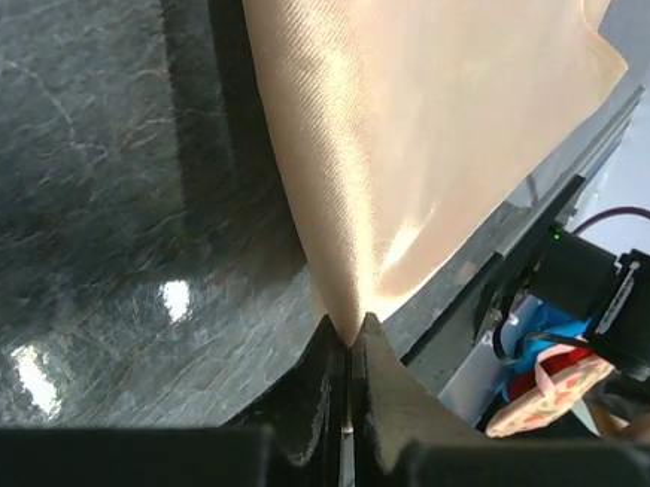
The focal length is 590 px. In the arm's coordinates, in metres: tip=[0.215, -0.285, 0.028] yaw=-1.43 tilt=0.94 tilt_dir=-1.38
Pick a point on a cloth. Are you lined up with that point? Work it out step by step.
Cloth: pixel (431, 54)
Spot straight below the gripper: (278, 281)
Error right in the picture ≈ 0.059 m
Error up in the picture ≈ 0.042 m
Picture right, in the arm's axes = (cos(yaw), sin(yaw)) = (cos(-1.43), sin(-1.43)) = (0.140, -0.990)
Picture up, in the arm's axes = (-sin(yaw), cos(yaw)) = (0.990, 0.140)
Move = error right * picture right + error up * picture up = 0.059 * (0.140, -0.990) + 0.042 * (0.990, 0.140) = (0.050, -0.053) m
Goal = tip + move = (0.215, -0.285) + (0.050, -0.053) = (0.265, -0.338) m
Distance to move = sqrt(0.050^2 + (-0.053)^2) = 0.073 m
Lined up (within 0.02 m)? 0.073 >= 0.02, so no
